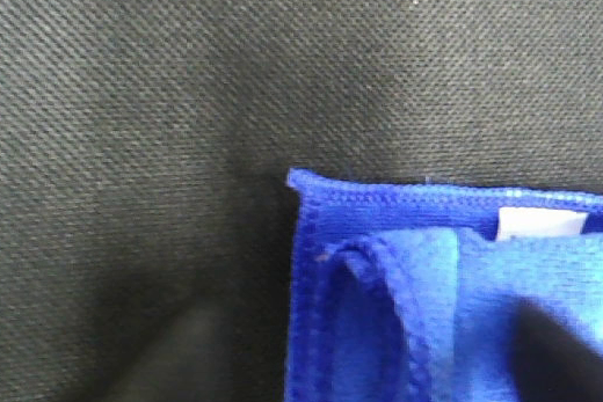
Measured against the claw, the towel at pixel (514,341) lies right.
